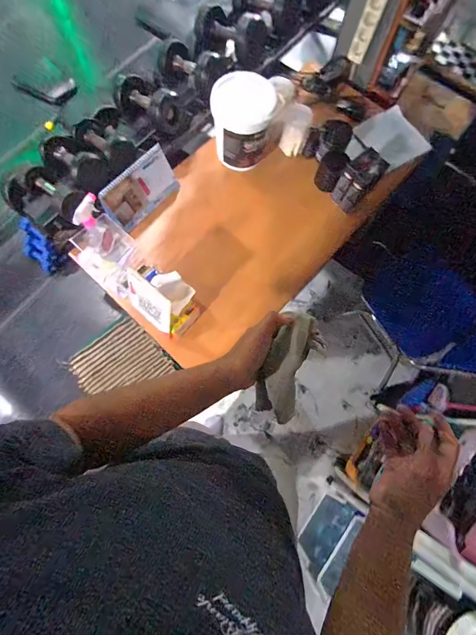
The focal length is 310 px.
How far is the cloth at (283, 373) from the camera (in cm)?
44.3
